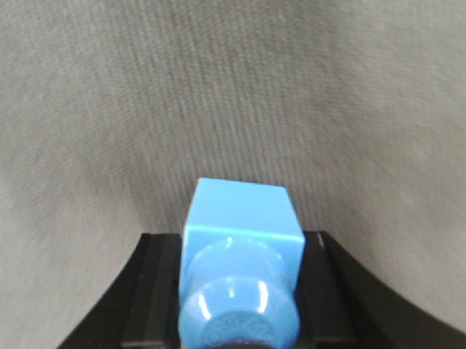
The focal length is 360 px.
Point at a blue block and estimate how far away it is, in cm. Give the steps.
Pixel: (243, 239)
Opposite edges: (181, 262), (299, 269)
Apparent size = √((299 − 181)² + (269 − 262)²) = 118 px
Physical size ≈ 3.0 cm
Distance from the camera = focal length × physical size / apparent size = 360 × 3.0 / 118 = 9.2 cm
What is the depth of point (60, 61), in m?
0.129
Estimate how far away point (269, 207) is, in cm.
10.5
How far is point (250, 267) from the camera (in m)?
0.080
